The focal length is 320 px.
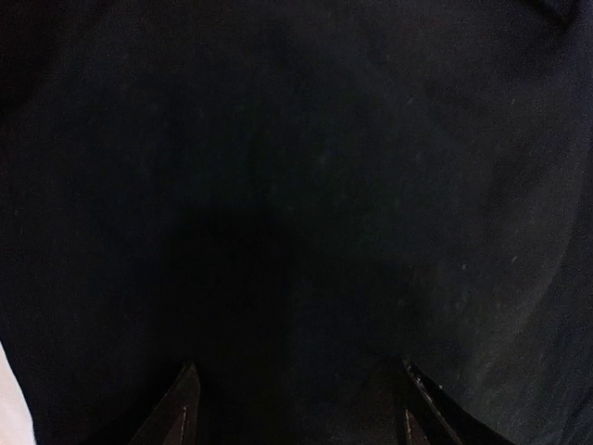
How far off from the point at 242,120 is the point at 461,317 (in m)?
0.108

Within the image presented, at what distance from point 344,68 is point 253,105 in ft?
0.122

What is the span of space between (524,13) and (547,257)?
150 mm

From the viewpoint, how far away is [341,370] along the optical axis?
0.097m

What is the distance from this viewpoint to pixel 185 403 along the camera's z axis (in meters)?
0.080

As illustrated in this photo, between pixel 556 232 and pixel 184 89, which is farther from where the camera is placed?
pixel 556 232

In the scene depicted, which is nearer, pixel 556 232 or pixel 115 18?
pixel 115 18

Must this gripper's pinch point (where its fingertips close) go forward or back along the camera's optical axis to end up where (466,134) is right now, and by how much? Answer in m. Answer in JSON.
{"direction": "forward", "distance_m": 0.021}

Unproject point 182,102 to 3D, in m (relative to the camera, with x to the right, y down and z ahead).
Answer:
(-0.038, -0.039, 0.097)

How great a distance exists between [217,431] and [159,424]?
0.036m

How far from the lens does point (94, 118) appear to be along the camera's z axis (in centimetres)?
9.2

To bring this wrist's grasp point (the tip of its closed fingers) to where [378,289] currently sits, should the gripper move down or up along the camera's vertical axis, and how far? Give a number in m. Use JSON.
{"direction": "up", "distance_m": 0.028}

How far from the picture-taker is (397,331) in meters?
0.101

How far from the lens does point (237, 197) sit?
0.319 feet

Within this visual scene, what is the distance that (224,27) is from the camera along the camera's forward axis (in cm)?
10.1

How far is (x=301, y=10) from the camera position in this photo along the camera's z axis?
10.6 cm

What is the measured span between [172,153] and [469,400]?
0.492 feet

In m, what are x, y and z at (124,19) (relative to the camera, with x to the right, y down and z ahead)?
(-0.066, -0.078, 0.094)

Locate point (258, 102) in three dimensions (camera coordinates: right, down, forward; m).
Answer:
(-0.012, -0.039, 0.101)

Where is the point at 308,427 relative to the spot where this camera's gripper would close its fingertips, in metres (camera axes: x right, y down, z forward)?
(0.005, 0.021, 0.002)

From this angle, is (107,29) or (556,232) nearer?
(107,29)

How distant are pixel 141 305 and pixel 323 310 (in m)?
0.059

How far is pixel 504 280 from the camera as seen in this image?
110 mm

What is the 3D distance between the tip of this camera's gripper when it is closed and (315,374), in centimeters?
0.8

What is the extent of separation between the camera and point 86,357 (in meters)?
0.086
